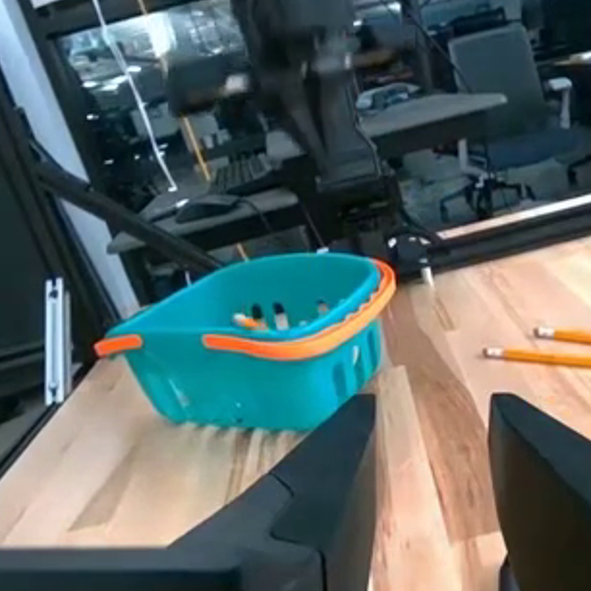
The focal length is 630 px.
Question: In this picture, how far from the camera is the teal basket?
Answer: Depth: 438 mm.

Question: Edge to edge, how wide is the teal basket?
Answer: That'd be about 226 mm.

